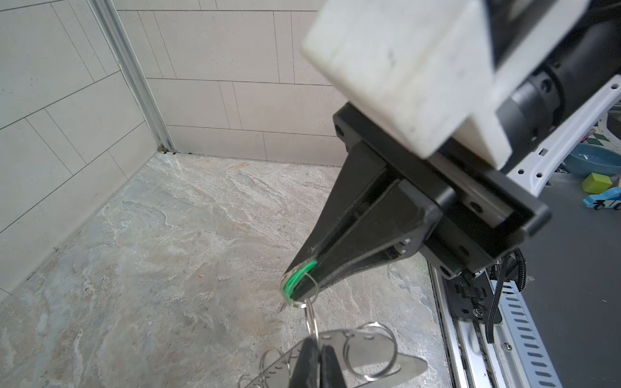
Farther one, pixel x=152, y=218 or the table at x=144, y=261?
pixel x=152, y=218
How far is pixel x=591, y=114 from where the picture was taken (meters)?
0.292 m
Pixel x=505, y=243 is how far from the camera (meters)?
0.101 m
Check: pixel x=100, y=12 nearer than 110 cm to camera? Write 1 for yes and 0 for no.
1
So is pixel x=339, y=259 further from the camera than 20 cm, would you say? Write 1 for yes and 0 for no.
0
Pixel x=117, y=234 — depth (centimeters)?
50.6 cm
